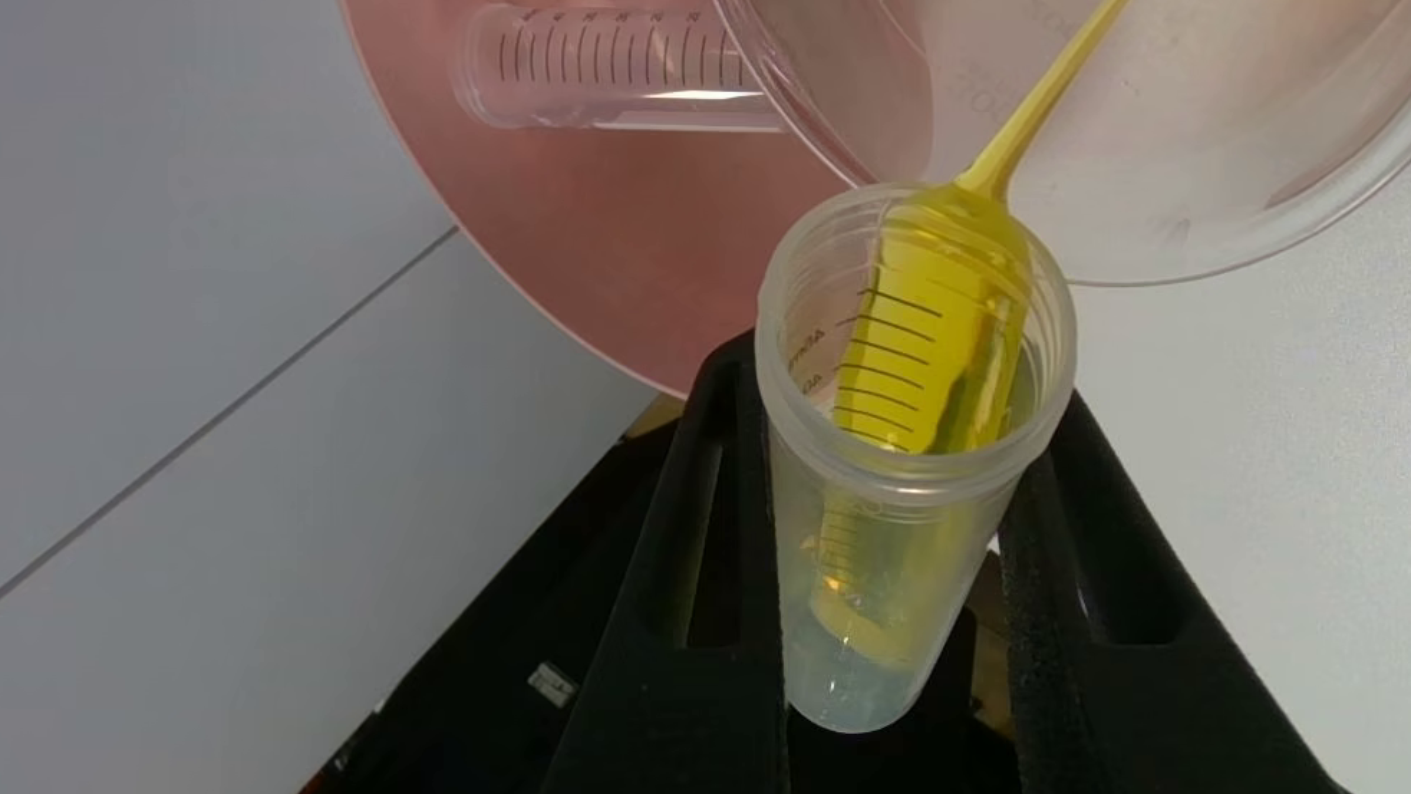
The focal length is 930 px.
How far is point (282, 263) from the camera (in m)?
0.338
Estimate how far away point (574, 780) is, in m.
0.066
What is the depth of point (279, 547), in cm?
43.4
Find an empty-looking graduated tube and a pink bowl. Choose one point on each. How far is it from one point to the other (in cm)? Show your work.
Empty-looking graduated tube: at (559, 66), depth ≈ 22.4 cm
Pink bowl: at (629, 224), depth ≈ 27.6 cm
Offset across the image ≈ 3.0 cm
Depth offset = 27.6 - 22.4 = 5.2 cm
Total distance = √(offset across the image² + depth offset²) = √(3.0² + 5.2²) = 6.0 cm
